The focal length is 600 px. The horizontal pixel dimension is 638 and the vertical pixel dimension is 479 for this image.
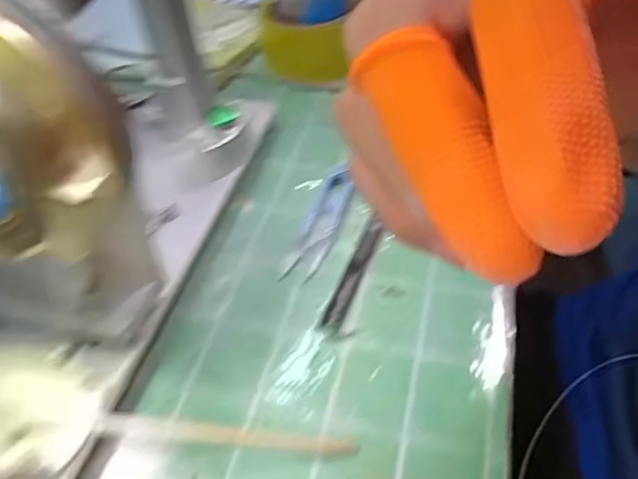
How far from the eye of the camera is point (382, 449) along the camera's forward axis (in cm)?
28.2

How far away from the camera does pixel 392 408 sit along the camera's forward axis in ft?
0.97

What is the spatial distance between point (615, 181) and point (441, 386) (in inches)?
9.11

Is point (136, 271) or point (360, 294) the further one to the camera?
point (360, 294)

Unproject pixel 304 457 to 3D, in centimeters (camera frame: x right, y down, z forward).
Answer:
(-0.7, 10.2, 28.0)

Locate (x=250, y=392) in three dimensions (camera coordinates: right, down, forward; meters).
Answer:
(-0.036, 0.081, 0.313)

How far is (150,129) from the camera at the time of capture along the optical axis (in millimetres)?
441

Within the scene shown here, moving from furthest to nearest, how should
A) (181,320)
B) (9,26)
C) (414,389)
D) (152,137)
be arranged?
(152,137) > (181,320) > (414,389) > (9,26)

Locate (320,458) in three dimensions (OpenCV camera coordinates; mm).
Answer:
(1, 103, 280)

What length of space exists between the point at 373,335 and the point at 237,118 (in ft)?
0.58

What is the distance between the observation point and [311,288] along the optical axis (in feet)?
1.18

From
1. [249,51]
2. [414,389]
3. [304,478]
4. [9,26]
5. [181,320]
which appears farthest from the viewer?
[249,51]

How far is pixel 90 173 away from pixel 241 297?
0.14 meters

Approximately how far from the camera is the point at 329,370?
315mm

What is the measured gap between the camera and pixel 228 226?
408mm

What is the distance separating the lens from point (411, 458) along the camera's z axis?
10.93 inches

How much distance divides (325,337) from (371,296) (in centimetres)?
3.9

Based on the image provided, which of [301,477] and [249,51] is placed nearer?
[301,477]

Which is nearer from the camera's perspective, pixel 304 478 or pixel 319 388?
pixel 304 478

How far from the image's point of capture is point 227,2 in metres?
0.64

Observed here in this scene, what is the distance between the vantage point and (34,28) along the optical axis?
0.666 ft

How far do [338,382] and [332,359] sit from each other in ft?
0.05

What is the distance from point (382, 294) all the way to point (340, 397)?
7.1 centimetres
